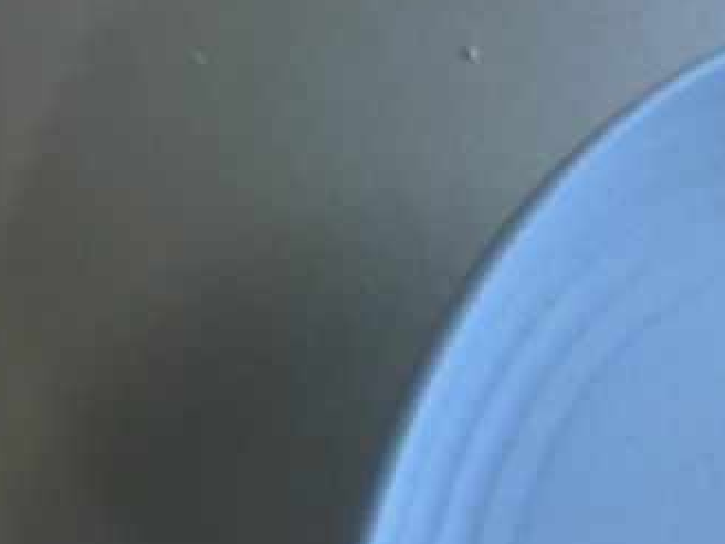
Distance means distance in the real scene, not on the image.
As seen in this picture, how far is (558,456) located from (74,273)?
3.81 inches

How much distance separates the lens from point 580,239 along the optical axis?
7.11 inches

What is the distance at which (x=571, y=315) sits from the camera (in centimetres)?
18.6

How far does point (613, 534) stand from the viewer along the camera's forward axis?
19.7 centimetres

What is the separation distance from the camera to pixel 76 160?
0.20m

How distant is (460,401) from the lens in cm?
17.4

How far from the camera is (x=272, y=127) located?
0.22 metres

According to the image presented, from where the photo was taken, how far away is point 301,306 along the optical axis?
0.22 m

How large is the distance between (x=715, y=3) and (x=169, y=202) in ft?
0.52

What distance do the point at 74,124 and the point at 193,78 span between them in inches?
1.05

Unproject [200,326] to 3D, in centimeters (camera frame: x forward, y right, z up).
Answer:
(21.3, -3.4, -1.1)

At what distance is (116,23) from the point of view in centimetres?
19.6

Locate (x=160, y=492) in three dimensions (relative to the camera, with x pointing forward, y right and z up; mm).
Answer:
(213, -42, -45)

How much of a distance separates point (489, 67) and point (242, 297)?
8.0 cm

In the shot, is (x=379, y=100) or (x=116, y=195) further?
(x=379, y=100)

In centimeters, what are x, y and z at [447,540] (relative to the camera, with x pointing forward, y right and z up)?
(17.9, 1.4, -4.5)

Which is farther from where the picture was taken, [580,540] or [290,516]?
[290,516]

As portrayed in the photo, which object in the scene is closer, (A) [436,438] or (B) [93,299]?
(A) [436,438]

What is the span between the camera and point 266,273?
219mm

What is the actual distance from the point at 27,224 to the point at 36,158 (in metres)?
0.01

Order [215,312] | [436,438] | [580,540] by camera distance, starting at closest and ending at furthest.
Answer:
[436,438]
[580,540]
[215,312]

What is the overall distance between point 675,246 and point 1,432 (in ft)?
0.43

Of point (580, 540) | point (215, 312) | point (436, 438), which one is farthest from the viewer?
point (215, 312)
